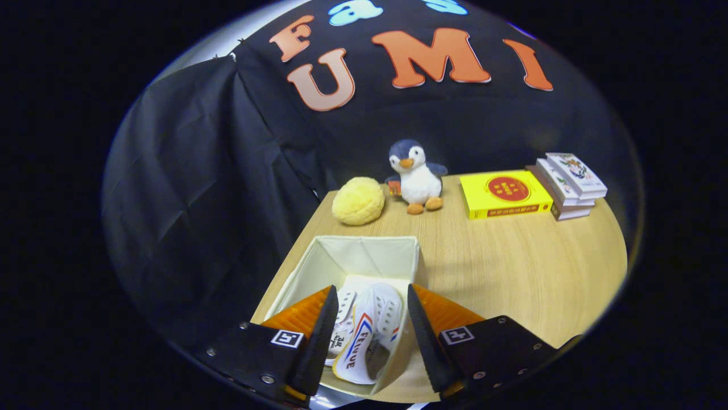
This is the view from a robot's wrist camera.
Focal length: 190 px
At what distance from the camera does point <478, 163> appear? In cm, please.
Answer: 60.9 cm or so.
At what distance from the camera does point <498, 305> appear? In cm, please.
Answer: 24.1 cm or so.
At what distance from the camera does point <271, 251> appear? In cm, please.
Answer: 99.5 cm or so.
At what distance from the camera does point <252, 131> appear? In cm, please.
Answer: 75.7 cm or so.
At what distance from the camera does point <315, 279> appear? In cm, please.
Answer: 30.5 cm or so.
At what distance from the camera does point <275, 199> appear? In cm, please.
Answer: 90.4 cm or so.
